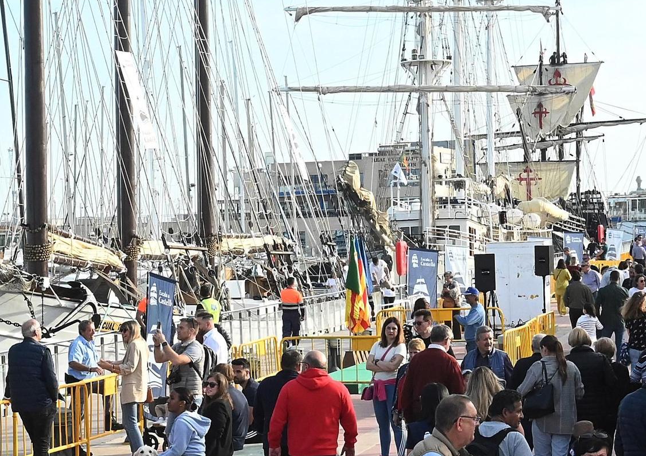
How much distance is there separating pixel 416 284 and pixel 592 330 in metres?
10.3

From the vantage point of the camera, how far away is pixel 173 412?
10854 millimetres

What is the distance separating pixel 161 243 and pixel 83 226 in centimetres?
671

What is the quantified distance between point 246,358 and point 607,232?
138 ft

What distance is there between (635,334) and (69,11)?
61.3ft

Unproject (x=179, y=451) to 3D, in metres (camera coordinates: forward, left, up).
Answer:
(10.61, 1.16, -1.80)

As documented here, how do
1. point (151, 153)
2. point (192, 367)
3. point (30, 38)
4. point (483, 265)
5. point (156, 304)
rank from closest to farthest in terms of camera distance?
1. point (192, 367)
2. point (156, 304)
3. point (30, 38)
4. point (483, 265)
5. point (151, 153)

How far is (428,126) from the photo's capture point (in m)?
56.4

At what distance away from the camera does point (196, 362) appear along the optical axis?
46.9 feet

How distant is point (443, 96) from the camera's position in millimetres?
71582

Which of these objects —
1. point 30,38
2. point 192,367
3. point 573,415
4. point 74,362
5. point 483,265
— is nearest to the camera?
point 573,415

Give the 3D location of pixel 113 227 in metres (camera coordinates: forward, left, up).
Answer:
(39.95, 6.33, 0.01)

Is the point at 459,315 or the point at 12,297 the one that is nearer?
the point at 459,315

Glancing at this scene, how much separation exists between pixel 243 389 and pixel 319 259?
2902 cm

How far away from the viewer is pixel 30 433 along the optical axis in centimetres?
1286

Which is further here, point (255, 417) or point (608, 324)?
point (608, 324)

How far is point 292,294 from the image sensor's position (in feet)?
85.8

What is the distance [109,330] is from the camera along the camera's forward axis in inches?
1057

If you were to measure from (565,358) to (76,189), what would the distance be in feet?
91.5

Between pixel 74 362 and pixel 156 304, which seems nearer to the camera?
pixel 74 362

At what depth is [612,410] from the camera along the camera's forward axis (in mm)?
10716

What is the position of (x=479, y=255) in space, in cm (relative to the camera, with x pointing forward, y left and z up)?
(2833, -332, -60)

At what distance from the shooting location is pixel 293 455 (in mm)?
9954
